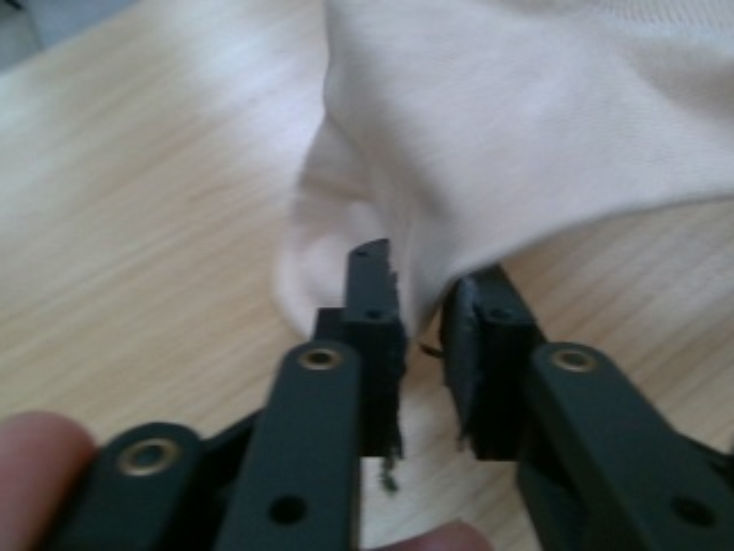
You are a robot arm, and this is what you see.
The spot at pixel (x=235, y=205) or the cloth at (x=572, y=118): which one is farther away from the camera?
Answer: The spot at pixel (x=235, y=205) sits farther back.
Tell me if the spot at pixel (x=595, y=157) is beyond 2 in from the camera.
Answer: yes
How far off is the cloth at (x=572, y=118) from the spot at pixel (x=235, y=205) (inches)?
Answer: Approximately 6.1 in.
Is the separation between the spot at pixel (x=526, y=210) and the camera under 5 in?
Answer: yes
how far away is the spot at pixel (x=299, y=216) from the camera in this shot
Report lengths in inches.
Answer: The camera is 6.8 in from the spot at pixel (x=299, y=216).
